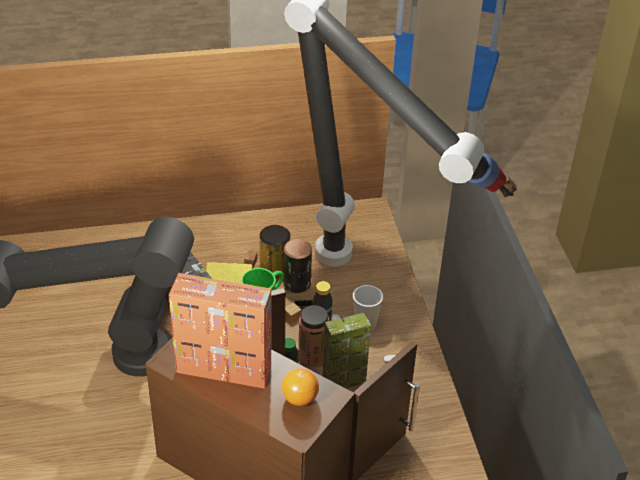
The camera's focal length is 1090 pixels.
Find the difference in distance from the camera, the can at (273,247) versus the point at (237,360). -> 0.59 metres
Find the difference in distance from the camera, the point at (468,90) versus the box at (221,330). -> 1.76 metres
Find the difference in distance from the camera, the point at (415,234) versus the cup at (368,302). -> 1.59 metres
